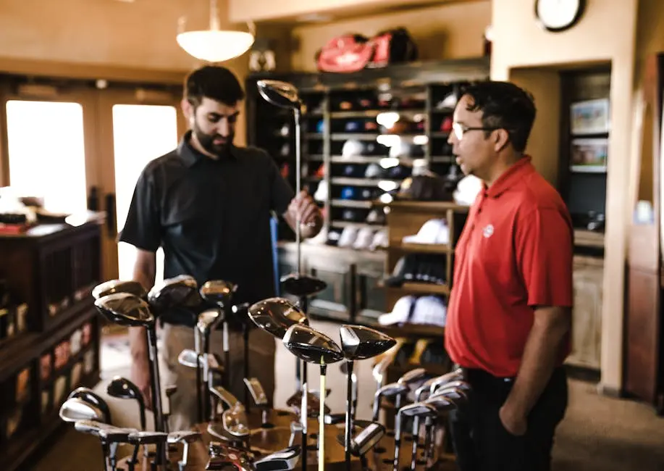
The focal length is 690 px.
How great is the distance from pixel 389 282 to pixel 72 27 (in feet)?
13.5

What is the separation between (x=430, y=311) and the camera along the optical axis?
12.3 ft

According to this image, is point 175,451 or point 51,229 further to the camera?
point 51,229

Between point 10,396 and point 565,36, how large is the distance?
13.6 ft

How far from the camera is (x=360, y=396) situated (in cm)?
479

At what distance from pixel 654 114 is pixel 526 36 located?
1.14m

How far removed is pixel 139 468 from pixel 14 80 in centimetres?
515

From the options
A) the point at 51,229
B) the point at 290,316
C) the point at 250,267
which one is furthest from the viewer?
the point at 51,229

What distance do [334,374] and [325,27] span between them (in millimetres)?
4144

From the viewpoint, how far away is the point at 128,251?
22.9ft

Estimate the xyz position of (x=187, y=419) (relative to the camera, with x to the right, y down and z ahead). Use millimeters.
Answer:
(-524, 670, 2490)

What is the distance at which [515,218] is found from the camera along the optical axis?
204 cm

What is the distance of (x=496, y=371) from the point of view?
2.13 metres

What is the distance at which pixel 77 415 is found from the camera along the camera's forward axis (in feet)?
5.33

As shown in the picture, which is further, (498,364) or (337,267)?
(337,267)

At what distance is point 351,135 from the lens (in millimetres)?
7109

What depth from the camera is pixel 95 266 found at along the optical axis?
4.83m

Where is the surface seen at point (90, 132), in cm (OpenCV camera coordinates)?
(-232, -98, 657)

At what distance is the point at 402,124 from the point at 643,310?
10.1 feet

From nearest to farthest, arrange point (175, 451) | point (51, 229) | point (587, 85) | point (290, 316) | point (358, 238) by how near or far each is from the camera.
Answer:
point (290, 316), point (175, 451), point (51, 229), point (587, 85), point (358, 238)

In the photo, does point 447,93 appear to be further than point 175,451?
Yes

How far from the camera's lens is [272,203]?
2709 mm

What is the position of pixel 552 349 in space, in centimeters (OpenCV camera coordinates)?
(64, 33, 200)
